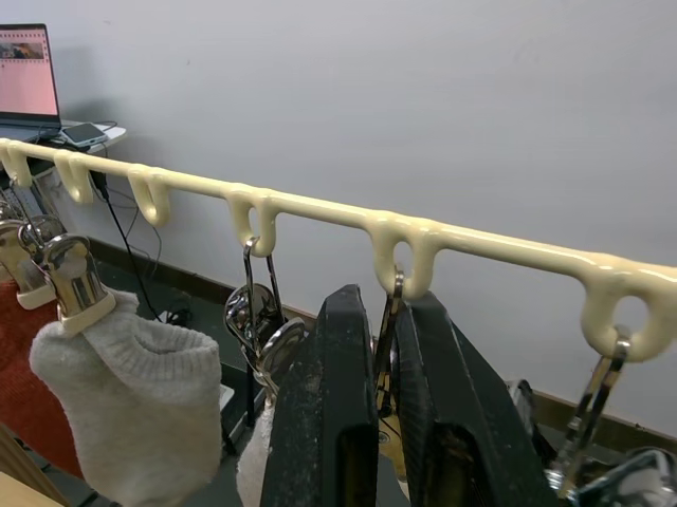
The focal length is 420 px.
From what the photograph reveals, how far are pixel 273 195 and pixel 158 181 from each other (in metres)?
0.040

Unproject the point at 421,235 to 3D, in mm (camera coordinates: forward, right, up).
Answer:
(86, 18, 3)

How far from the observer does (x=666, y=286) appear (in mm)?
73

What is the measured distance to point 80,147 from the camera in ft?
2.997

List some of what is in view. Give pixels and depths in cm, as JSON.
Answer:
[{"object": "metal clip", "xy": [387, 316], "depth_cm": 9.0}]

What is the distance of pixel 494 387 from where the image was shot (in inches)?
2.62

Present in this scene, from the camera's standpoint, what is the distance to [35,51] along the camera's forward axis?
3.147 feet

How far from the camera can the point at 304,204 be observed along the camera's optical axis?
102 mm

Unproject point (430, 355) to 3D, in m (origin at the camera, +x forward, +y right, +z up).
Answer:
(0.070, 0.016, -0.018)

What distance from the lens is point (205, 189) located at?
11.7 cm

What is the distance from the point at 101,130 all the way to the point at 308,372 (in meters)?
1.104

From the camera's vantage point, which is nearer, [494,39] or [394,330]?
[394,330]

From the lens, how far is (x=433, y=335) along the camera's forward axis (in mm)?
75

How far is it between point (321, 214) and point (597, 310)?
6.1 cm

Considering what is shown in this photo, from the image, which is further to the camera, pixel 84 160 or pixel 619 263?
pixel 84 160

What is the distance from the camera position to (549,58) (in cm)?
61.8
